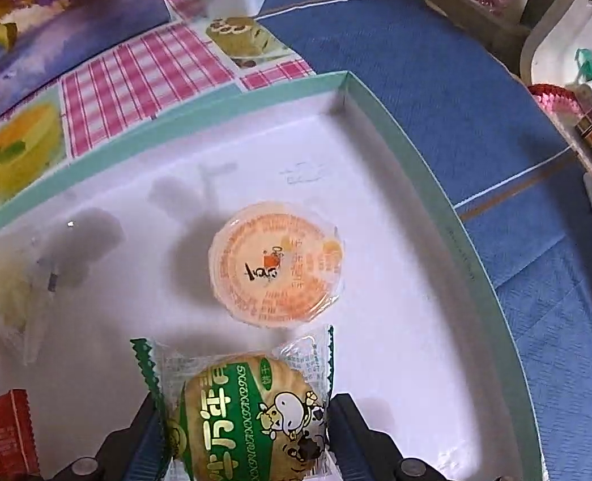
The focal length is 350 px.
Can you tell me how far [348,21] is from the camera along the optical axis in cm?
26.1

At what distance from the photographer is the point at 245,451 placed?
86 mm

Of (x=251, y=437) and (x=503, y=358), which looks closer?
(x=251, y=437)

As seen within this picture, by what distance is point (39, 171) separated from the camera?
19.9cm

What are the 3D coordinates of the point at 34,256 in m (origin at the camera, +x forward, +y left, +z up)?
(0.158, 0.147, -0.003)

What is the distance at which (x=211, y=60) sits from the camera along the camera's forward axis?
23.6cm

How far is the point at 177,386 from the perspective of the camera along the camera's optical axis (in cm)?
9.7

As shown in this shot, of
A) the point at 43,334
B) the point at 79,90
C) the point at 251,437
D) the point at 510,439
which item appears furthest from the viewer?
the point at 79,90

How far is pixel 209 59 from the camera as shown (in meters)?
0.24

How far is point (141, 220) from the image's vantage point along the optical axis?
177mm

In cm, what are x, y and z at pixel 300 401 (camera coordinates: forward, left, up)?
(9.9, -0.2, -4.9)

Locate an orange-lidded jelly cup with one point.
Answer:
(275,271)

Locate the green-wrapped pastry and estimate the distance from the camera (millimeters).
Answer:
[244,429], 90 millimeters

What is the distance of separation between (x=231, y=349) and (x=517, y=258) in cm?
16.6

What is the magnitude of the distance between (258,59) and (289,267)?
183mm

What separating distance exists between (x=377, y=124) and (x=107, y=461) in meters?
0.19

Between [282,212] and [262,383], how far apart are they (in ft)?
0.21

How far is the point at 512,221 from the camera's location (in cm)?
18.3

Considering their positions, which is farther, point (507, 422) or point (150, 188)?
point (150, 188)
